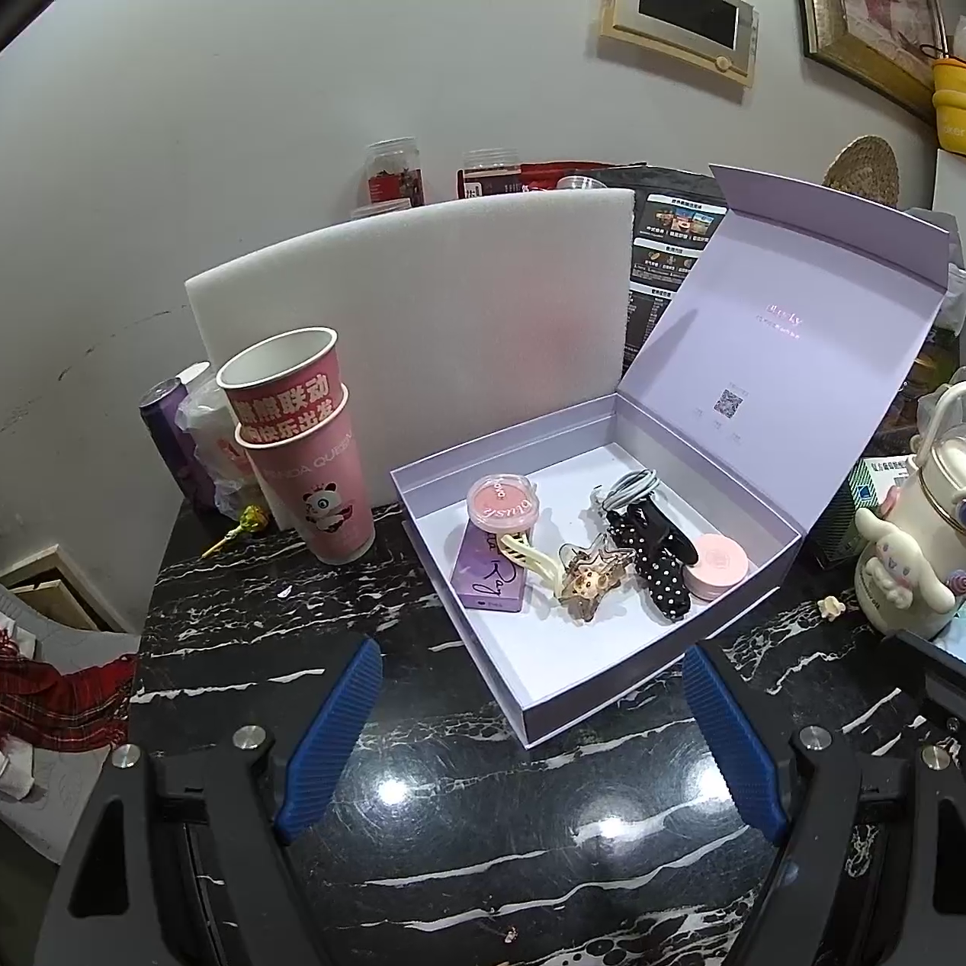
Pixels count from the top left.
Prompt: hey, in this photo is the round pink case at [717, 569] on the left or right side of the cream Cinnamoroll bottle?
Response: left

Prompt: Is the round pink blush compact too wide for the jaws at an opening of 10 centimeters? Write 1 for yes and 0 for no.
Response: 0

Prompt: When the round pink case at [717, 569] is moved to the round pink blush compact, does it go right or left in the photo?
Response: left

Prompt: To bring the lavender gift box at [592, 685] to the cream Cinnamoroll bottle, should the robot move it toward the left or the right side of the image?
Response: right

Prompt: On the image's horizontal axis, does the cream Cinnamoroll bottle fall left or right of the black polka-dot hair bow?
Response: right

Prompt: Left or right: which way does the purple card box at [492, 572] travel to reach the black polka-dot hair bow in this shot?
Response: right

